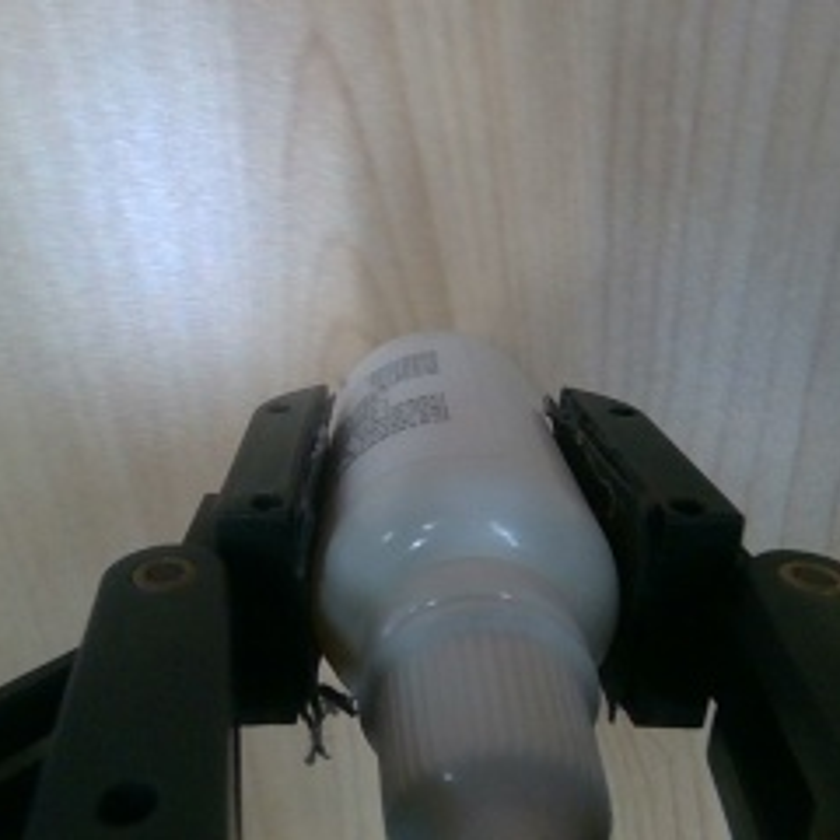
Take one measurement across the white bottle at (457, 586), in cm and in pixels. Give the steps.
True size ~ 3.0 cm
Edges: (316, 586), (614, 586)
Size in the image = 614 - 316 = 298 px
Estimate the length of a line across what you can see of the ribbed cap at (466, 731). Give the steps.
True size ~ 1.9 cm
Edges: (365, 731), (589, 731)
Size in the image = 589 - 365 = 224 px
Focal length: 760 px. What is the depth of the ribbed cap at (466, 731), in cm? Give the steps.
Distance = focal length * true size / size in the image = 760 * 1.9 / 224 = 6.4 cm
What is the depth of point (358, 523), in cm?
7.7
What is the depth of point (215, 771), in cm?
5.0
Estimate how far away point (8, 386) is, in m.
0.14
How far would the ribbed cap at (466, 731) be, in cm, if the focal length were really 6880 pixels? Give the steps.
Distance = focal length * true size / size in the image = 6880 * 1.9 / 224 = 58.4 cm
